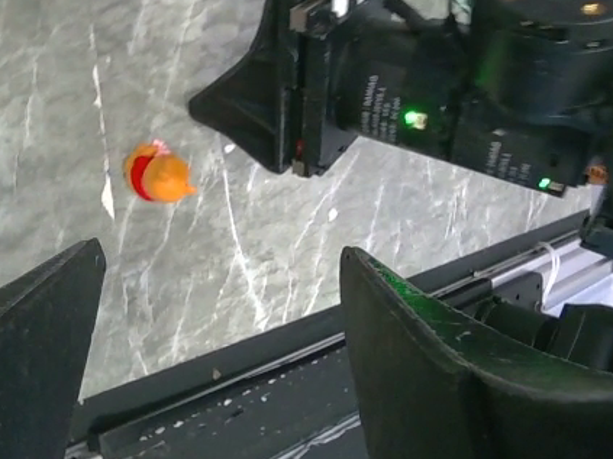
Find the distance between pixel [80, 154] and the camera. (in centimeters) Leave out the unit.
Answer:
30.1
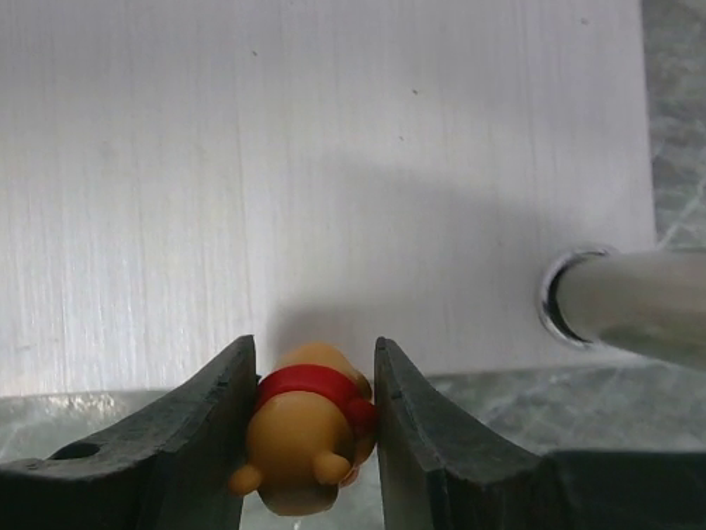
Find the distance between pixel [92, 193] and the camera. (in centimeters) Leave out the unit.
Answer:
16.3
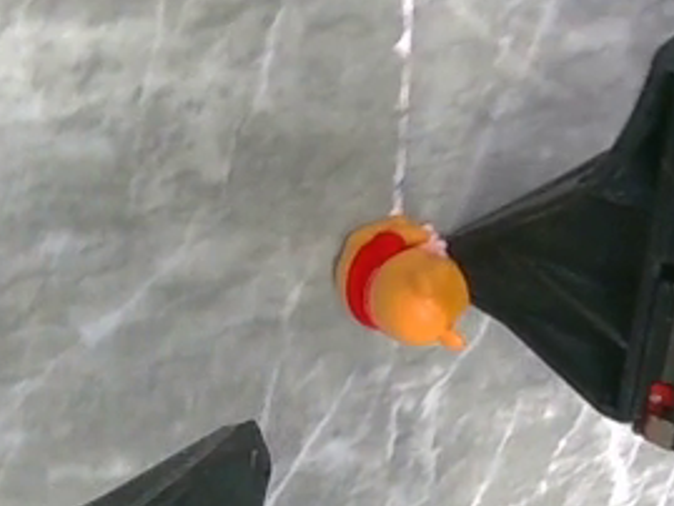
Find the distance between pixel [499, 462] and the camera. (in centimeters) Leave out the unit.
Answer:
32.6
